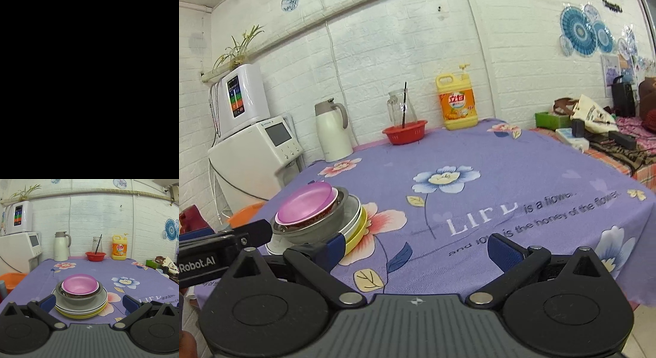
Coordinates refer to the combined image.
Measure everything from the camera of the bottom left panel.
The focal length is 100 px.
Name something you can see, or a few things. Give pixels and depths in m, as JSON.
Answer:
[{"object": "yellow detergent bottle", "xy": [119, 247], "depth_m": 0.909}, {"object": "steel bowl", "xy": [79, 297], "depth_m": 0.255}, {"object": "pink bowl", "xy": [80, 285], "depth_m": 0.332}, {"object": "counter", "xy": [87, 269], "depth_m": 0.644}, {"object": "white thermos jug", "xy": [61, 246], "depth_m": 0.828}, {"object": "red basket", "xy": [95, 256], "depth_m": 0.831}]

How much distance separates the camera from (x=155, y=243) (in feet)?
3.450

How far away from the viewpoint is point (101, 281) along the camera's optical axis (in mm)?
488

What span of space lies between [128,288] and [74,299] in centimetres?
27.2

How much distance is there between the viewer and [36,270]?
608 mm

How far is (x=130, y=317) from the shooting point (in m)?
0.067

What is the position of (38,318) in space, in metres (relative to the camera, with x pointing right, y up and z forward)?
(-0.041, -0.039, 0.068)

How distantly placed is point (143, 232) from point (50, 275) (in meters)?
1.040

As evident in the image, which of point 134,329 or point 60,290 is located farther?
point 60,290

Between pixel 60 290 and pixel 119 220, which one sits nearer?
pixel 60 290

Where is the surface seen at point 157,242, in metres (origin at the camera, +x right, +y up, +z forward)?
(0.845, 0.328, 1.053)

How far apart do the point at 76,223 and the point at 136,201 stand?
2.364 ft

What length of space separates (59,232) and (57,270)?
36.8 centimetres

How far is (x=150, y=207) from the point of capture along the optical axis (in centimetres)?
90.8

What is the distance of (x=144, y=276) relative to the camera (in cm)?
54.1

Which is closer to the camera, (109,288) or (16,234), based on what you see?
(109,288)

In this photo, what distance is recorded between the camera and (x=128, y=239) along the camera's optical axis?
101.1cm

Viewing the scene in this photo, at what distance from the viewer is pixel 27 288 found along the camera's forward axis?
38.4 cm
